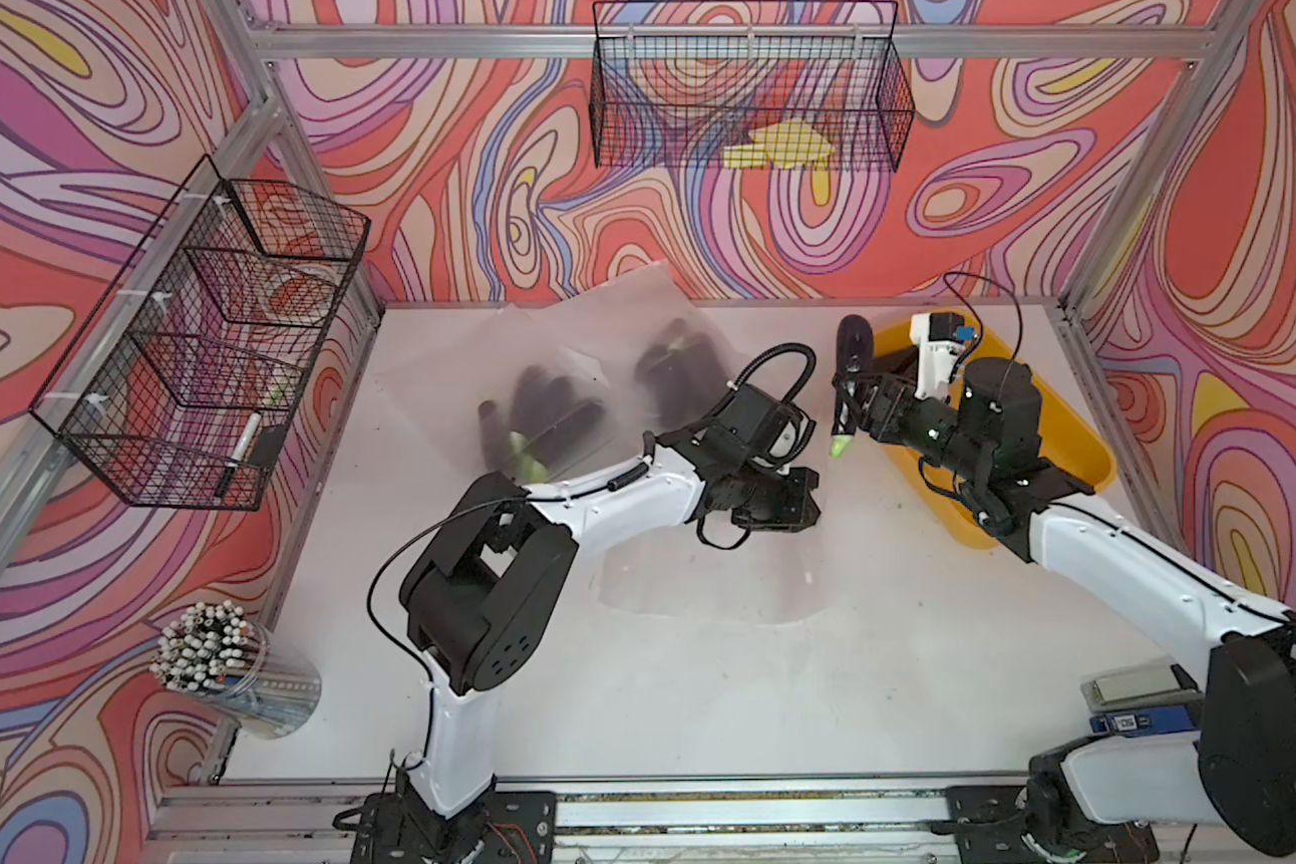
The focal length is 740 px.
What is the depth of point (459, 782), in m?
0.614
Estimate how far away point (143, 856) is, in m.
0.739
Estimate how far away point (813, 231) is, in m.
1.165
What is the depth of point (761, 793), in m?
0.783
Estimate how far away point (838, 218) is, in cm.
114.4
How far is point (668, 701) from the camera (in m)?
0.838
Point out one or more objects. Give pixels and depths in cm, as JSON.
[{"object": "yellow item in basket", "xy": [783, 144], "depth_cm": 92.7}, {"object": "clear cup of sticks", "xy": [218, 652], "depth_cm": 69.3}]
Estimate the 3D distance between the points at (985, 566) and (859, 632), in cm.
19.2
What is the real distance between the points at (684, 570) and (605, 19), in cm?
69.8
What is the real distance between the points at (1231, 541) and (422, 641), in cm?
94.0
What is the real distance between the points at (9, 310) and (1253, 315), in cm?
124.8
